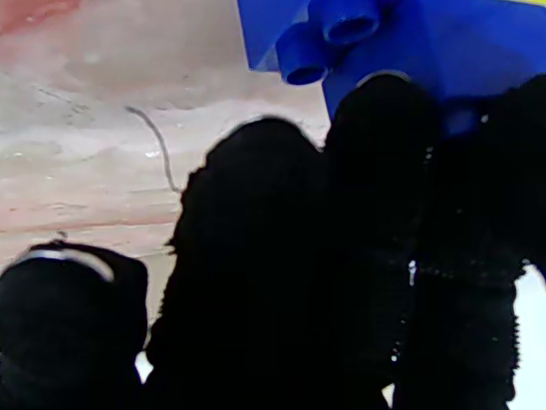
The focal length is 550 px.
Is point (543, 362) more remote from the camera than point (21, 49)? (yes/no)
yes
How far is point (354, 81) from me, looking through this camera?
approximately 10.4 cm
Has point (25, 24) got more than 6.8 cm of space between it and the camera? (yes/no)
yes
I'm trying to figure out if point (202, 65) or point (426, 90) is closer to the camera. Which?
point (426, 90)
